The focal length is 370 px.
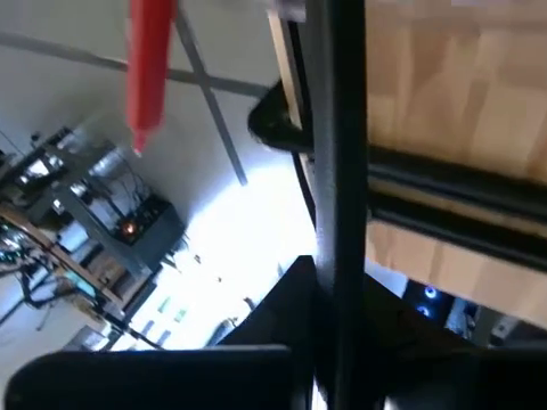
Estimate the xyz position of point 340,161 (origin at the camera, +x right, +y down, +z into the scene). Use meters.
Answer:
(0.012, -0.008, 0.063)

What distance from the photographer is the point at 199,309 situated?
428.4 centimetres

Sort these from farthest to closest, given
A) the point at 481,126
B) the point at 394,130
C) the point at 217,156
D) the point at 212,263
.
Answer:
the point at 212,263 → the point at 217,156 → the point at 394,130 → the point at 481,126

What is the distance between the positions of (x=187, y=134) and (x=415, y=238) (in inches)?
78.48

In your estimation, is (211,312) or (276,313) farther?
(211,312)

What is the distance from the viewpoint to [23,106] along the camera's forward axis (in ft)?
10.488

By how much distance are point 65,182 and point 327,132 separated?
3.131 metres

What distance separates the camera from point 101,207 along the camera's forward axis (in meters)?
3.165

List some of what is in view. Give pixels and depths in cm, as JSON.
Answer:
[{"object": "handle", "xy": [339, 229], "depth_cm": 6.6}]

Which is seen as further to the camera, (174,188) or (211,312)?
(211,312)

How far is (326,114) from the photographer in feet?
0.205

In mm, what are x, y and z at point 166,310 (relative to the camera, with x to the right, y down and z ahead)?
(-1188, 1180, 4167)

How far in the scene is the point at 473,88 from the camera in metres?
0.217

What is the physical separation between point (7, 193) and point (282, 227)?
212.8 centimetres

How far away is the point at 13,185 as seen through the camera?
115.26 inches

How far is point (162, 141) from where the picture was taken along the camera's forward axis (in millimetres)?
2414

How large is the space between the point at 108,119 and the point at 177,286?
2230 millimetres

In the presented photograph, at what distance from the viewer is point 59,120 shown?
300.4 cm
